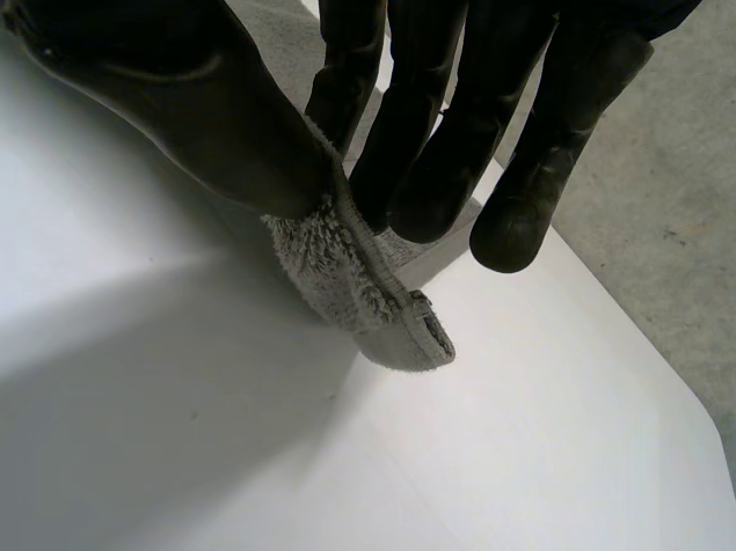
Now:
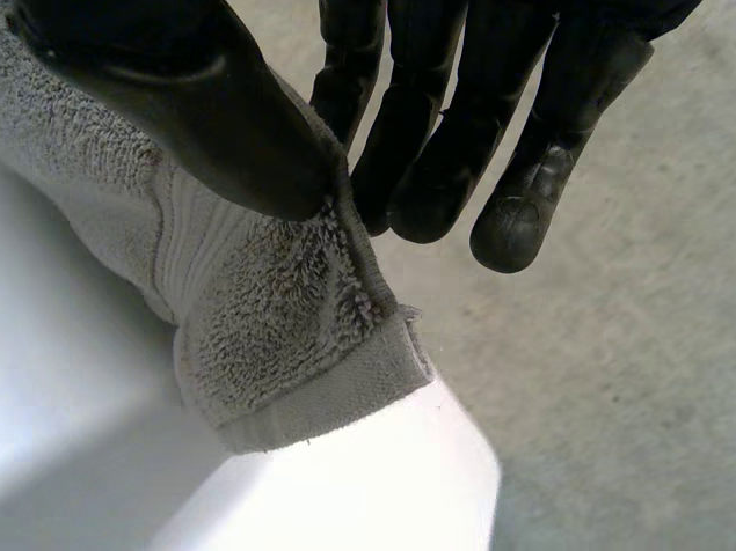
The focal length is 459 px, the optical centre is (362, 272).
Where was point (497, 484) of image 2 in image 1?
[719, 445]
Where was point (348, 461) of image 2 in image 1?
[582, 401]
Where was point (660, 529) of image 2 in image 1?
out of view
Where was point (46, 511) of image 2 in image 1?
[295, 431]
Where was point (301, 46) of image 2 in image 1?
out of view
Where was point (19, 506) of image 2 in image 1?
[263, 421]
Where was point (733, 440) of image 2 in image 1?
out of view
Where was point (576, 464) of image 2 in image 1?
out of view
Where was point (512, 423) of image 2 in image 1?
[732, 371]
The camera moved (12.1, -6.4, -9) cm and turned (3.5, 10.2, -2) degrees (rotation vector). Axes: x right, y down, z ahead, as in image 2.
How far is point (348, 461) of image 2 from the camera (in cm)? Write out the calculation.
In image 1: (582, 401)
Lens distortion: small
With the camera's turn undone = (582, 401) rotated by (-3.5, -10.2, 2) degrees = (487, 428)
Disparity in x = 487 − 348 = 139 px
Pixels from centre = 487 − 362 = 125 px
Depth = (focal length × move right − pixels from centre × move ahead) ÷ disparity = (459 × 12.1 − 125 × (-9)) ÷ 139 = (5553.9 − (-1125)) ÷ 139 = 6678.9 ÷ 139 = 48.0 cm
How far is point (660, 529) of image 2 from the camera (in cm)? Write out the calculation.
In image 1: out of view, so can't triangulate
Depth by eye ≈ 69.2 cm
